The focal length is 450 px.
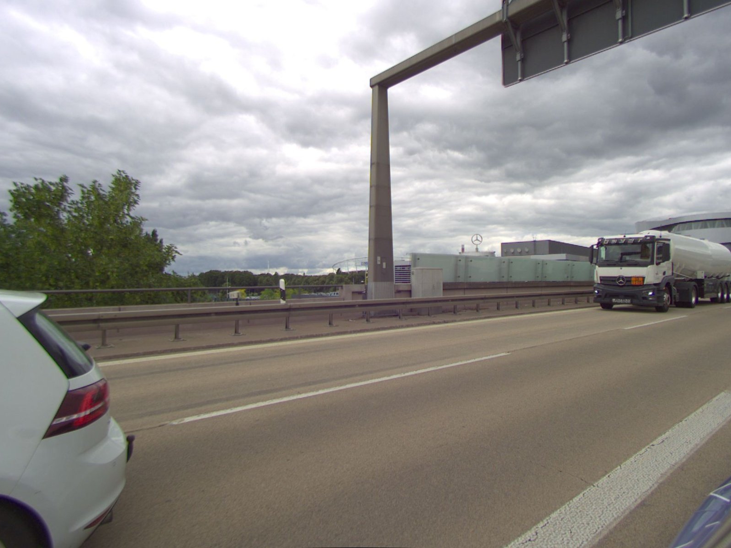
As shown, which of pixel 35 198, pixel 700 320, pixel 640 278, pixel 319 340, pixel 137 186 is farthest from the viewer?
pixel 640 278

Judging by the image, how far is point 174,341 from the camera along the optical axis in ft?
29.3

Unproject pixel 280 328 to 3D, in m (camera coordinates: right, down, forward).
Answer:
(-2.04, 1.26, 10.88)

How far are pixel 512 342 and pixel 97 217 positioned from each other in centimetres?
962

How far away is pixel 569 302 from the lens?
21140mm

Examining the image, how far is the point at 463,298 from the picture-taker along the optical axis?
49.5 feet

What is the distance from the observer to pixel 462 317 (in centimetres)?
1422

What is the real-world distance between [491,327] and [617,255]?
10.5 m

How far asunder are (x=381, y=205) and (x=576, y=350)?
7.45m

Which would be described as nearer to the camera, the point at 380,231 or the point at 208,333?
the point at 208,333

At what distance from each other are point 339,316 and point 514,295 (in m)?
7.52

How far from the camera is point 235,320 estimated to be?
36.9ft

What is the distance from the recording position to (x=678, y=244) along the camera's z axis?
19.5m

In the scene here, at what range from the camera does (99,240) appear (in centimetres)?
1060

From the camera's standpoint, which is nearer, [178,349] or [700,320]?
[178,349]

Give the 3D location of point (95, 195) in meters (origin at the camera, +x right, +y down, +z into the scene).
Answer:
(-6.79, -1.91, 11.32)

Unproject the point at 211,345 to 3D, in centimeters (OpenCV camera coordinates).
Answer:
(-301, 135, 881)

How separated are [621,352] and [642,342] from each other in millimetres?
1793

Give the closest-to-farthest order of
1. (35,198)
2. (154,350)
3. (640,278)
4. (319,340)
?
(154,350) < (319,340) < (35,198) < (640,278)

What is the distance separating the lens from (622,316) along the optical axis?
601 inches

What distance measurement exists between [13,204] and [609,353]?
1285cm

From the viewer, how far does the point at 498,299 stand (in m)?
16.4
